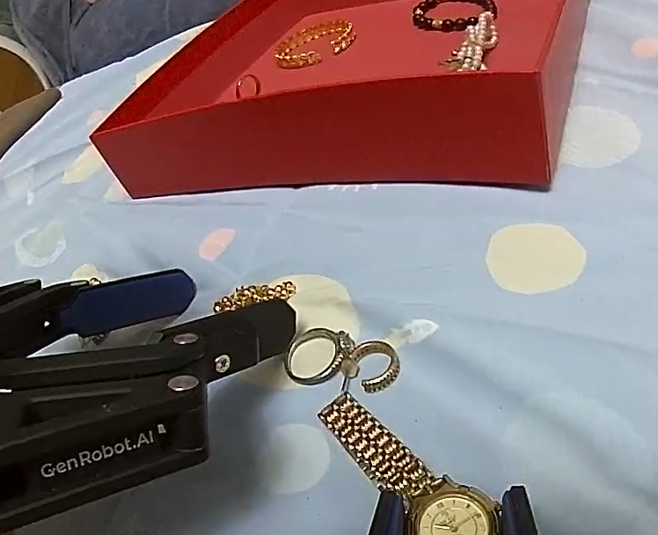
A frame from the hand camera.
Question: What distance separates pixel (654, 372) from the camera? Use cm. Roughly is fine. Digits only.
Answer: 13

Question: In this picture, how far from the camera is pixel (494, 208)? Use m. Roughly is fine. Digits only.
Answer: 0.20

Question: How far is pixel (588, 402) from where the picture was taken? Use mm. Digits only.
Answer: 133

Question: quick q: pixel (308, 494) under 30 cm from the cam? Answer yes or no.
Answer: yes

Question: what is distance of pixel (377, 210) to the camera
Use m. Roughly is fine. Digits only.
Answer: 0.22

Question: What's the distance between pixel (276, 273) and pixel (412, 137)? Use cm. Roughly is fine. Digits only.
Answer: 7

